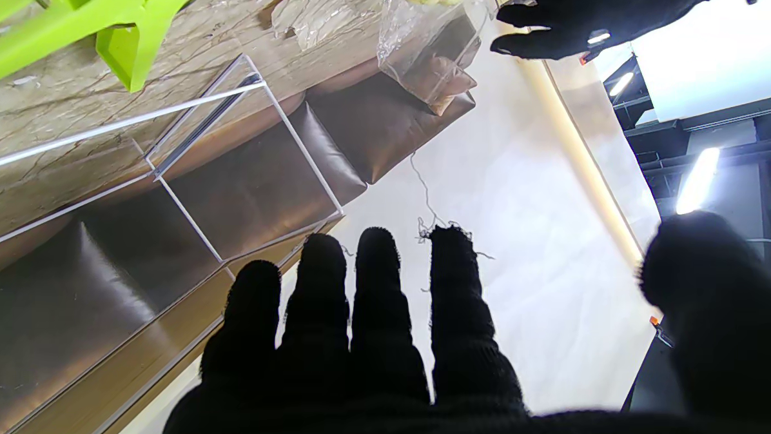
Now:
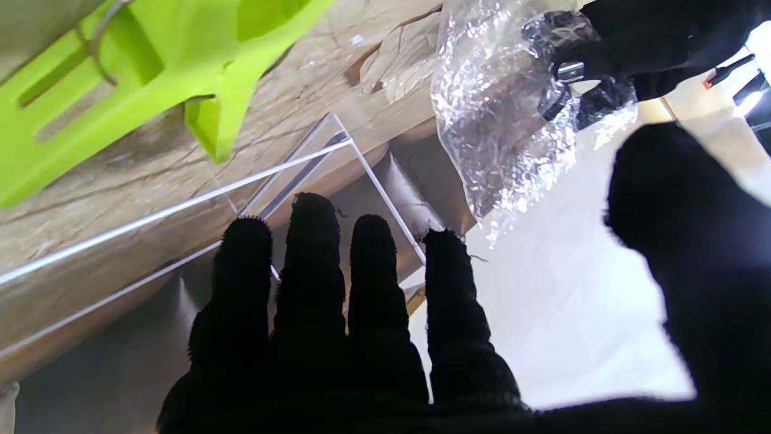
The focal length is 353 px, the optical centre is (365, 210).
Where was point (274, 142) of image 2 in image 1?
[186, 79]
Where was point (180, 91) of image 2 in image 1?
[106, 18]
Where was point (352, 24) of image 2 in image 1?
out of view
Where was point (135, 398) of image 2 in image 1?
[39, 343]
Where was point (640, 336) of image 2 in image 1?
[510, 268]
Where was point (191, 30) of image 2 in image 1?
out of view
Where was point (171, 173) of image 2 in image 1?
[77, 102]
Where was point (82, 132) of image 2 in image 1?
[13, 47]
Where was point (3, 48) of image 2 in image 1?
out of view
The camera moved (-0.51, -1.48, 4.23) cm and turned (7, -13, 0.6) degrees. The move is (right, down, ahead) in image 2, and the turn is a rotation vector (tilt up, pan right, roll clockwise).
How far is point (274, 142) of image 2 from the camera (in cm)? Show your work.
Same point in image 1: (186, 79)
Lens distortion: small
Without the rotation = (186, 79) rotated by (-7, 13, -0.6) degrees = (281, 136)
Shift in x = 281 - 274 = 7 px, too small to triangulate
Depth by eye ≈ 29.5 cm
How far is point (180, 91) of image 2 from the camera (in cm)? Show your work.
Same point in image 1: (106, 18)
Lens distortion: small
Without the rotation = (106, 18) rotated by (-7, 13, -0.6) degrees = (221, 91)
Shift in x = 221 - 180 = 41 px
Pixels from centre = 221 - 365 = -144 px
Depth = (focal length · move right - pixels from centre · move ahead) / shift = (353 · (-0.51) - (-144) · 4.23) / 41 = (-180.03 - (-609.12)) / 41 = 429.09 / 41 = 10.5 cm
